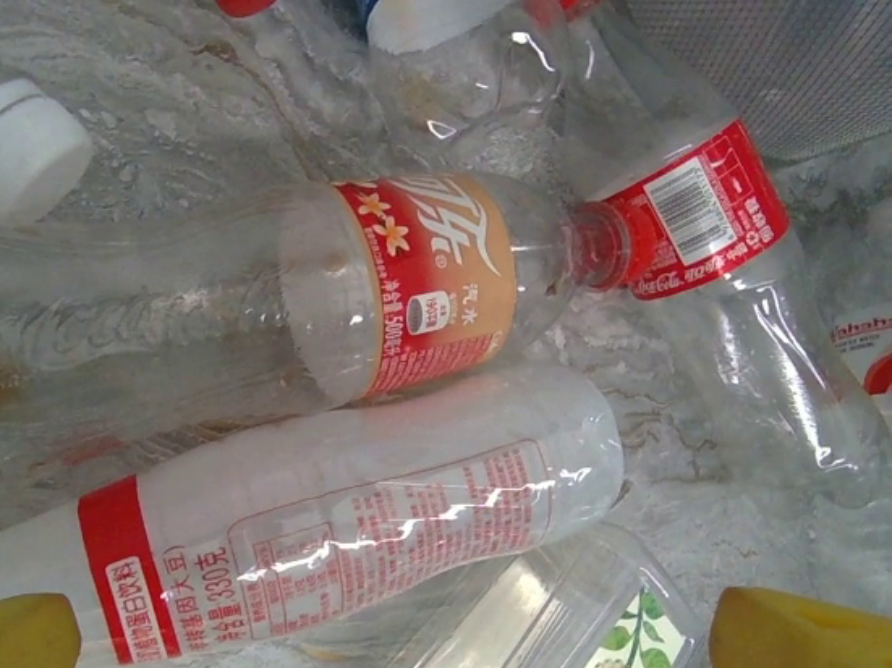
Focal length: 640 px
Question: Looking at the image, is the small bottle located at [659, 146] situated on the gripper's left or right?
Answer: right

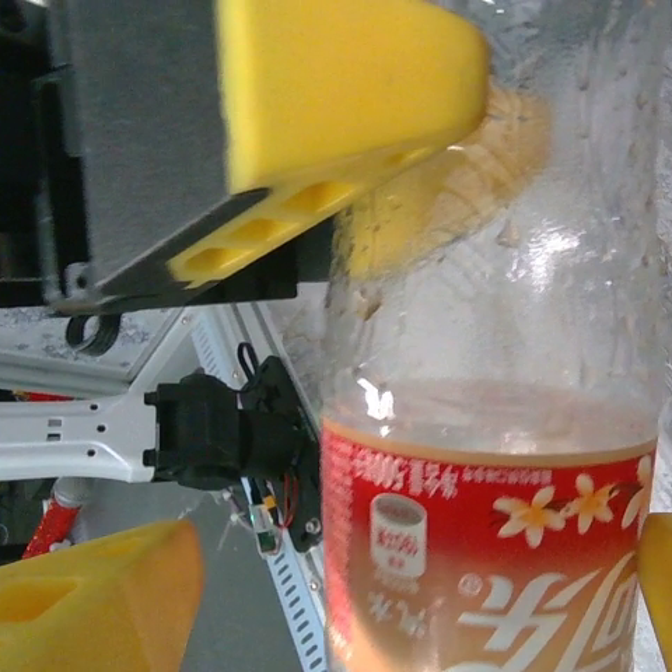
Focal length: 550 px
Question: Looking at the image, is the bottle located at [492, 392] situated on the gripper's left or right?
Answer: right

